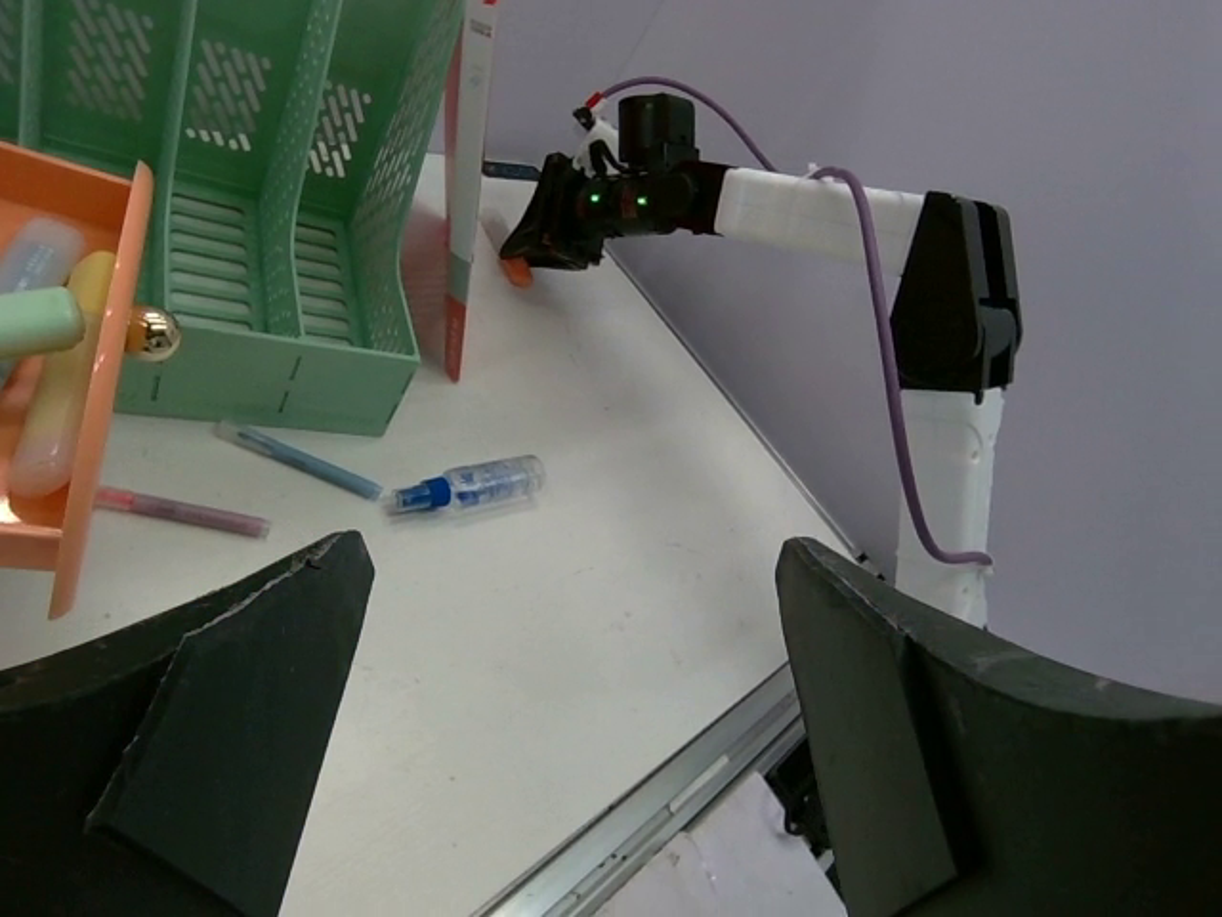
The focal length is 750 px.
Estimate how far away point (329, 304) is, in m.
0.649
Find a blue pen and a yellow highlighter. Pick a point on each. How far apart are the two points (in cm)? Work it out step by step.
Blue pen: pixel (243, 438), depth ≈ 52.5 cm
Yellow highlighter: pixel (41, 469), depth ≈ 25.8 cm
Difference in the image plane ≈ 5.9 cm
Depth difference = 52.5 - 25.8 = 26.7 cm
Distance = sqrt(difference in the image plane^2 + depth difference^2) = sqrt(5.9^2 + 26.7^2) = 27.3 cm
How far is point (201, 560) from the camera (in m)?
0.463
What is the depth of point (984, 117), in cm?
72.1
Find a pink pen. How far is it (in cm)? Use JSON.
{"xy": [125, 501], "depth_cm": 45.5}
